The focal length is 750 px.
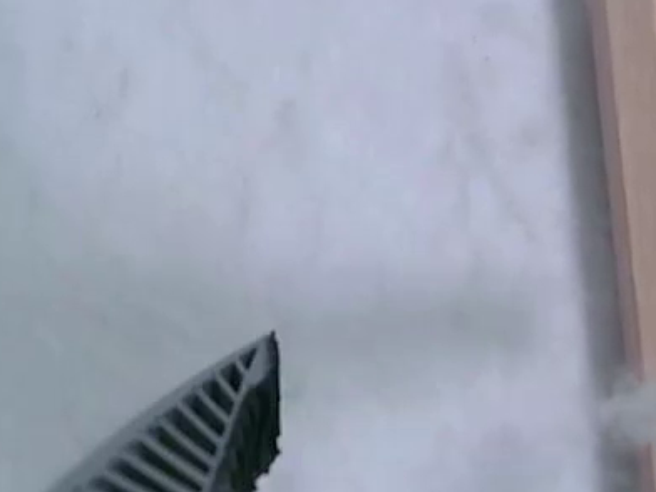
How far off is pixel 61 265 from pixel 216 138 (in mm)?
40

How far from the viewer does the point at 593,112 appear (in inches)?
5.62

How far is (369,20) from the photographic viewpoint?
14.6 cm

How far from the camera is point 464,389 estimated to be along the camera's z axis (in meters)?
0.144

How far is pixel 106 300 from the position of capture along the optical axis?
5.89 inches

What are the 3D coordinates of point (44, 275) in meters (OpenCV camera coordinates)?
(-0.056, 0.006, 0.151)

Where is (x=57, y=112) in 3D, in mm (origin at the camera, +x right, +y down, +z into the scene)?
(-54, -27, 151)

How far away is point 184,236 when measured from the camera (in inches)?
5.85

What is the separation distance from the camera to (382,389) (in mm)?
145

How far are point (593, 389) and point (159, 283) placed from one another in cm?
8.5

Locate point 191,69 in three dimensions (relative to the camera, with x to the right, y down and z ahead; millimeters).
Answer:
(-27, -35, 149)

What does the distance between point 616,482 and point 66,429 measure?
106mm

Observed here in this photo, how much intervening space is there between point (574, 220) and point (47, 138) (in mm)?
104

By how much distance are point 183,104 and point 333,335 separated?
0.054 metres

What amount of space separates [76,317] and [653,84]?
11.8 centimetres

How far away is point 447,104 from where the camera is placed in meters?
0.145

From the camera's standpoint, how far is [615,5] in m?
0.136

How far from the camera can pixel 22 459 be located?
150 mm
